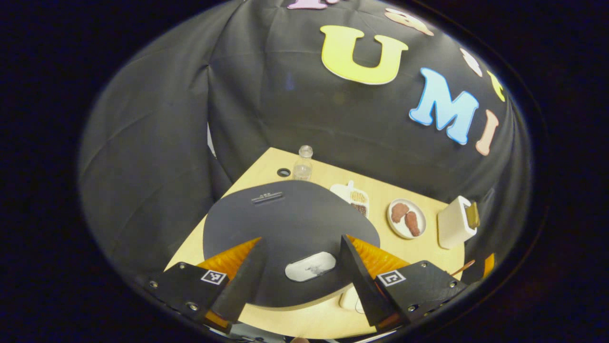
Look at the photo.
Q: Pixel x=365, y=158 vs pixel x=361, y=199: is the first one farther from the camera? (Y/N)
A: Y.
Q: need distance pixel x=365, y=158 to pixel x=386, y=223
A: ~36.5 centimeters.
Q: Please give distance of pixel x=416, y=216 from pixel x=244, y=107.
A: ~103.7 centimeters.
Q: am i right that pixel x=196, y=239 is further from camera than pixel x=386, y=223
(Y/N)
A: N.
